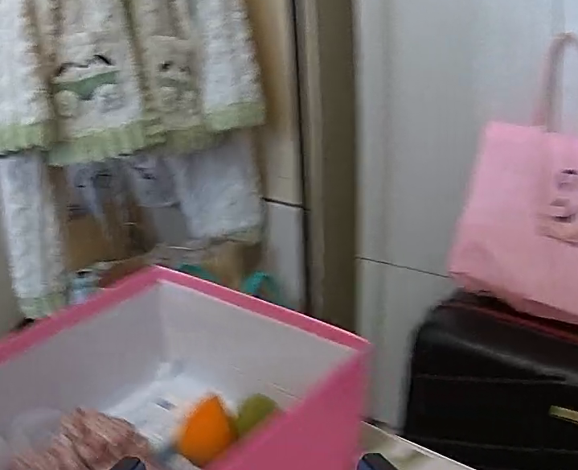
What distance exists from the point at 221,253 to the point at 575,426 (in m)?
0.84

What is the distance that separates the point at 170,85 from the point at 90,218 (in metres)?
0.62

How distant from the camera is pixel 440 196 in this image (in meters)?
1.04

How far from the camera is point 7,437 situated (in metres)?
0.38

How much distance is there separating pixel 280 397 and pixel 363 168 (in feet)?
2.38

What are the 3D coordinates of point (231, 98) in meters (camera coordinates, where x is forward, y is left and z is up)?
(1.169, 0.111, 0.273)

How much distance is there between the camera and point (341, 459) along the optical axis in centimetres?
39.3

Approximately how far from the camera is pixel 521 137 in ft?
2.83

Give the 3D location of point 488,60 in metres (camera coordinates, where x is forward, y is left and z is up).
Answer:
(0.911, -0.322, 0.290)

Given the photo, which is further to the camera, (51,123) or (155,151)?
(155,151)

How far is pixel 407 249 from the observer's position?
110.4cm

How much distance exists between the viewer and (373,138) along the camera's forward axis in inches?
42.30

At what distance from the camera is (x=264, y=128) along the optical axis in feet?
4.39

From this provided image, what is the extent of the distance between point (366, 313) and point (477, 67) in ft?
1.77

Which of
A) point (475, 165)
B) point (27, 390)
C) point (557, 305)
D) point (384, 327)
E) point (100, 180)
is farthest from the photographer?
point (100, 180)

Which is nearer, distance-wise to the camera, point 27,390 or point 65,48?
point 27,390

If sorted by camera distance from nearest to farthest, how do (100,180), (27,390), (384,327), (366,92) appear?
(27,390) → (366,92) → (384,327) → (100,180)

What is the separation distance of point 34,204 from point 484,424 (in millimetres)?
871

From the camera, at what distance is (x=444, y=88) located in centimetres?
97.1

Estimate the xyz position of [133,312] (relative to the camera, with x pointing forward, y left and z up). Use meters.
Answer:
(0.481, 0.128, -0.063)

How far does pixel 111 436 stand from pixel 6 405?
3.92 inches

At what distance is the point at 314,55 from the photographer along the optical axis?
48.17 inches

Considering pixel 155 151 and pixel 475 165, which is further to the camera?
pixel 155 151
